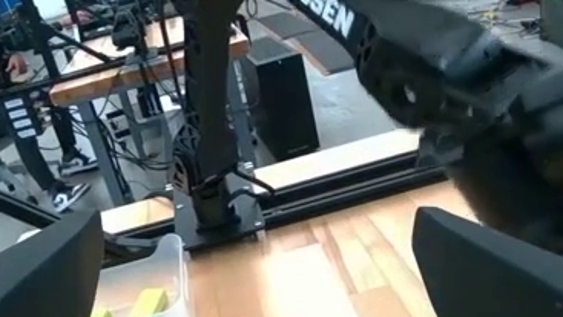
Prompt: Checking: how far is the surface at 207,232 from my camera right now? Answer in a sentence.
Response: Along the camera's viewing axis, the surface at 207,232 is 0.674 meters out.

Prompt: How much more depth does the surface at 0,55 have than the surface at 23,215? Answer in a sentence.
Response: How much farther the surface at 0,55 is than the surface at 23,215 from the camera: 1.158 meters.

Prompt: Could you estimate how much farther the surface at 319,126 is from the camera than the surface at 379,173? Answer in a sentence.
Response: How much farther the surface at 319,126 is than the surface at 379,173 from the camera: 2.266 meters.

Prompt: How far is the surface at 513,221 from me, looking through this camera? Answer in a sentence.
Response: The surface at 513,221 is at a depth of 0.314 meters.

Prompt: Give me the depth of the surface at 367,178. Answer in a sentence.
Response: The estimated depth of the surface at 367,178 from the camera is 0.747 meters.

